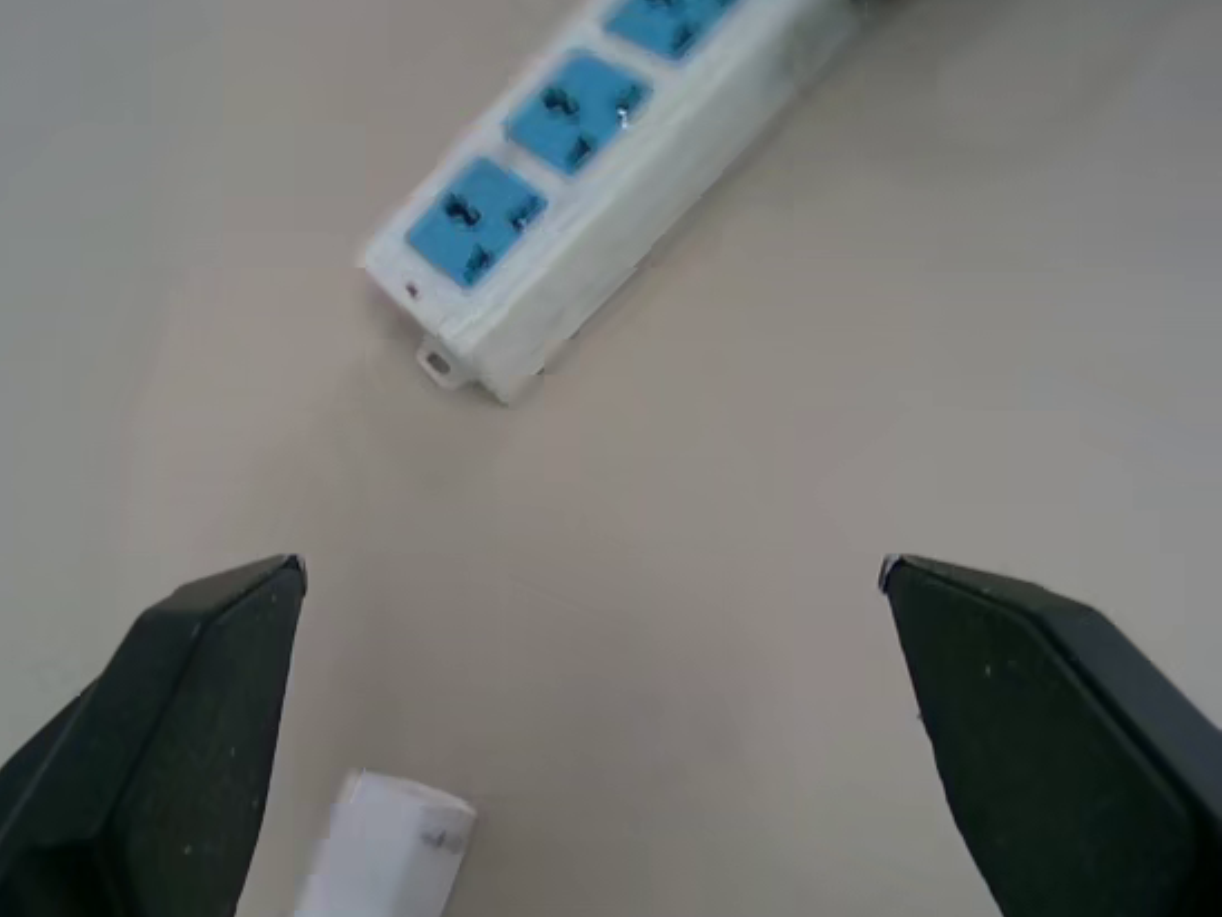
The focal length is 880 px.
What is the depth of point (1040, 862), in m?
0.075
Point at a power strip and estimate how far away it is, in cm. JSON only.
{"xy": [665, 76], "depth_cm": 22.7}
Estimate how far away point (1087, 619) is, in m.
0.074
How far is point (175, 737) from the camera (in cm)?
6.7
